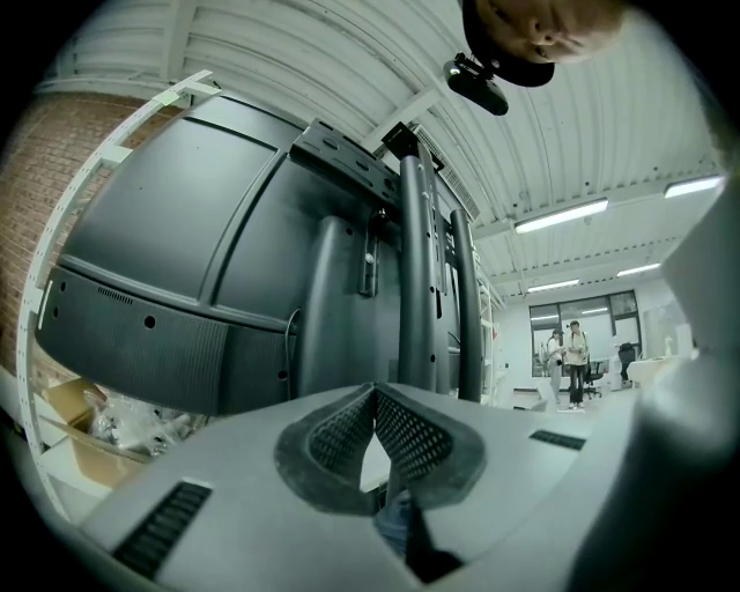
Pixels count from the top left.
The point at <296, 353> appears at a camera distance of 20.6 centimetres.
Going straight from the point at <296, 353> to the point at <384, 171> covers 36.2 centimetres.
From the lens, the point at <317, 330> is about 21.6 centimetres away.
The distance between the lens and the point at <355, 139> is 132.4 centimetres.
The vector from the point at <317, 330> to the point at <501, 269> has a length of 404.2 centimetres.
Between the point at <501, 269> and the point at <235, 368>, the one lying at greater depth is the point at <501, 269>.
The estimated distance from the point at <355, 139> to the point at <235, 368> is 196.7 centimetres.
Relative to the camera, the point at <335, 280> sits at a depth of 25.0 centimetres.
